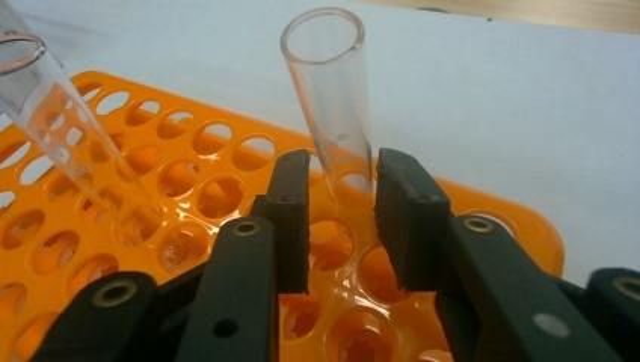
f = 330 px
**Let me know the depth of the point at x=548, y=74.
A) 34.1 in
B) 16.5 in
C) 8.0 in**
C

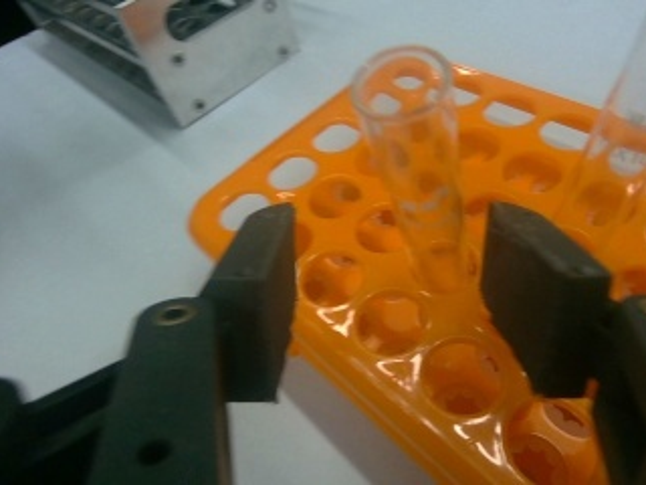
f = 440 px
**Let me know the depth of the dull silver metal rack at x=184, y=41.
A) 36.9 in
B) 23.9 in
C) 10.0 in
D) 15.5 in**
C

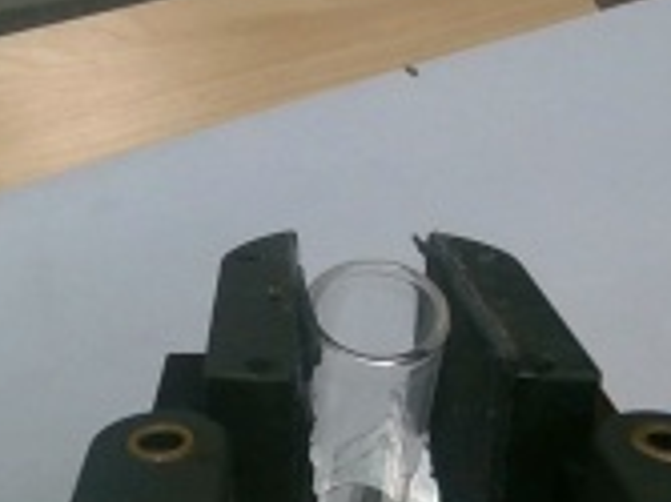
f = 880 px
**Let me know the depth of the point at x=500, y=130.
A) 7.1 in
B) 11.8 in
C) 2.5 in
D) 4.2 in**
B

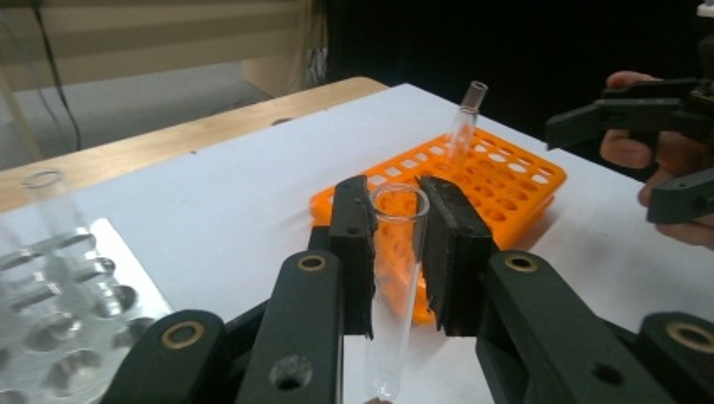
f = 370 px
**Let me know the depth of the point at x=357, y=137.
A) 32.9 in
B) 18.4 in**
B

